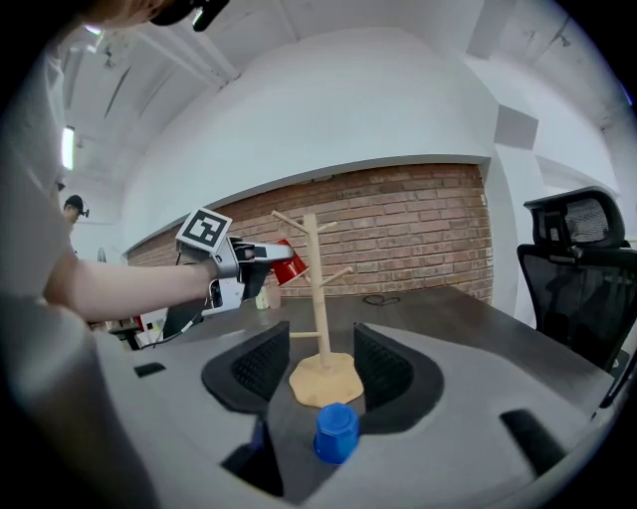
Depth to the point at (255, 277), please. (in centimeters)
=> 25.3 centimeters.
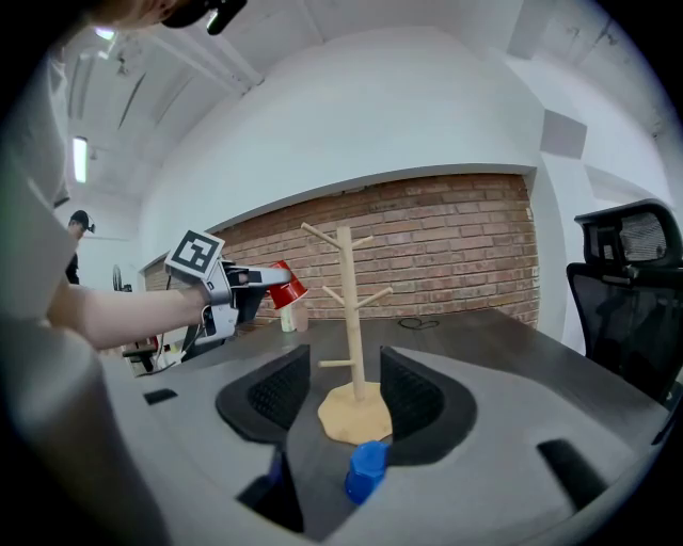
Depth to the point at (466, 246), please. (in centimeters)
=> 65.4 centimeters.
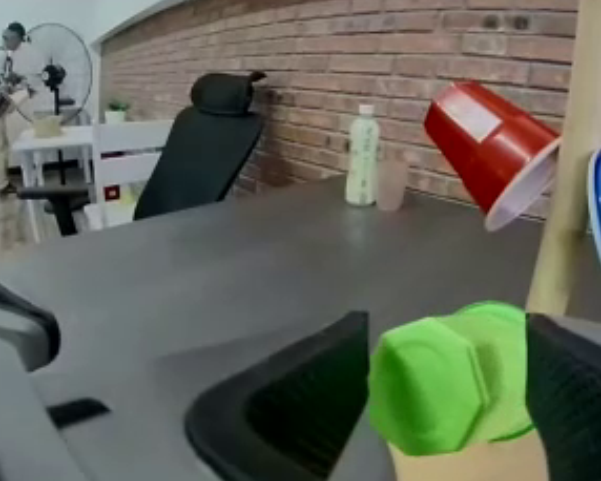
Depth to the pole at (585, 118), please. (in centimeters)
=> 9.0 centimeters.
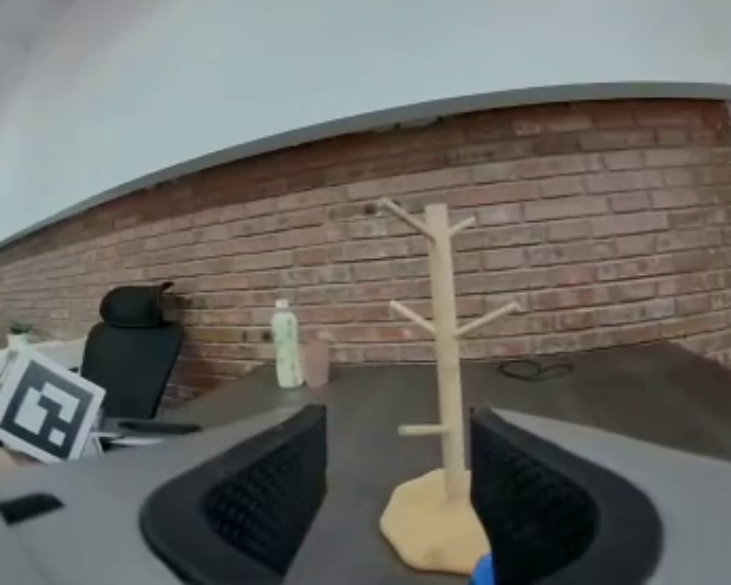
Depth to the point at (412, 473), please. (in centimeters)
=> 41.2 centimeters.
